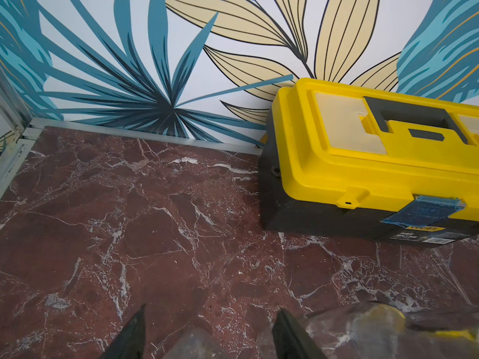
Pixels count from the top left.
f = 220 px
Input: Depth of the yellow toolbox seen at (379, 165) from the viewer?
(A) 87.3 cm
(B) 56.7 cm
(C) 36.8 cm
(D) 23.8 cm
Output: D
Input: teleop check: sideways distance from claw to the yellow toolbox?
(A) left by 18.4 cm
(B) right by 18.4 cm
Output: B
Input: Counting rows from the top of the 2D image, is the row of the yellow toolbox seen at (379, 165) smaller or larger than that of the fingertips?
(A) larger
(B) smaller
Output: B
